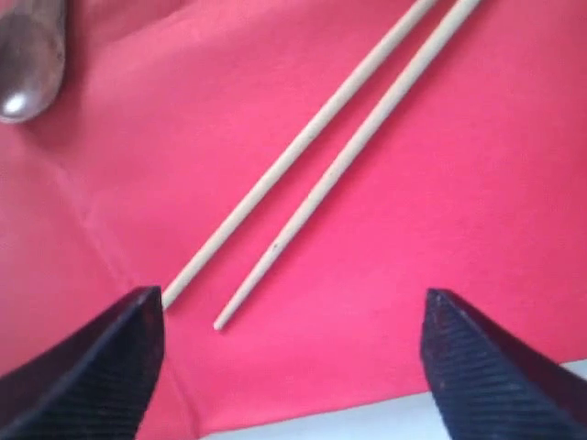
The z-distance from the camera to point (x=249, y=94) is 8.2 in.
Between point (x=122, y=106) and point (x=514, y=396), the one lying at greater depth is point (x=122, y=106).
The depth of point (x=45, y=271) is 9.9 in.
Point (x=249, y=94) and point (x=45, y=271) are 6.0 in apart.
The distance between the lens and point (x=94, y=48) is 8.4 in.
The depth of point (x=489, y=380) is 3.3 in.
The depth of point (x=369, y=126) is 7.9 in.
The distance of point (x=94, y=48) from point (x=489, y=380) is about 8.2 in.
